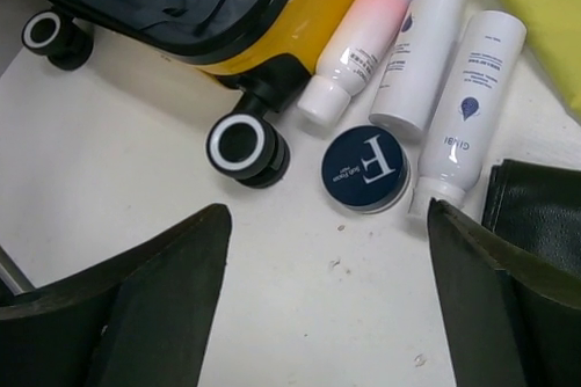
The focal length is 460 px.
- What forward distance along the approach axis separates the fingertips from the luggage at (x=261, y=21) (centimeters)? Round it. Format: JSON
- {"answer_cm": 18}
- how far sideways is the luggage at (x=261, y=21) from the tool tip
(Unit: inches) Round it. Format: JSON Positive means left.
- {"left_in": 2}
